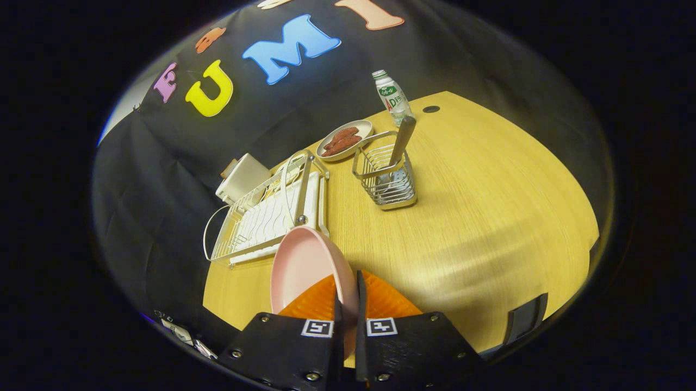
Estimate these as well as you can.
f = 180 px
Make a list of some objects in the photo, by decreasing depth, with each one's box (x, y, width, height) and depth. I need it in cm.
- white toaster: [215, 153, 56, 52], 59.1 cm
- white plate: [316, 119, 58, 43], 52.4 cm
- reddish-brown food: [322, 135, 40, 22], 50.0 cm
- white dish rack: [203, 150, 126, 119], 49.9 cm
- white plastic bottle: [372, 70, 42, 57], 35.1 cm
- utensil with dark handle: [389, 116, 27, 50], 15.2 cm

